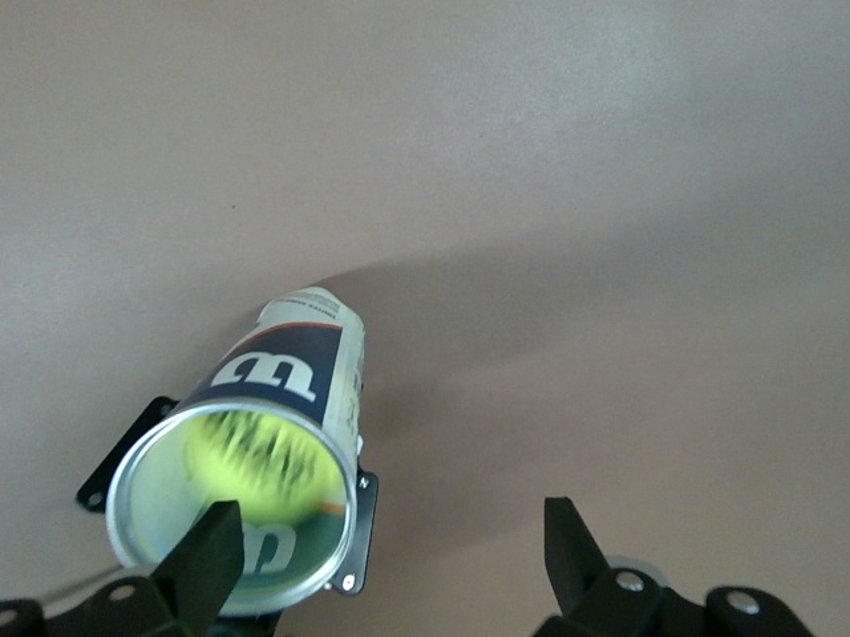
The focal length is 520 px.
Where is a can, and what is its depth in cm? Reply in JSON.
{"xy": [287, 381], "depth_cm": 17.5}
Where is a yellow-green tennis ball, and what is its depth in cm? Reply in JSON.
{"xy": [260, 461], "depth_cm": 18.0}
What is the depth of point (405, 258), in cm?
34.9
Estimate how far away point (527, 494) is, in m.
0.397
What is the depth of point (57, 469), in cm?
36.0
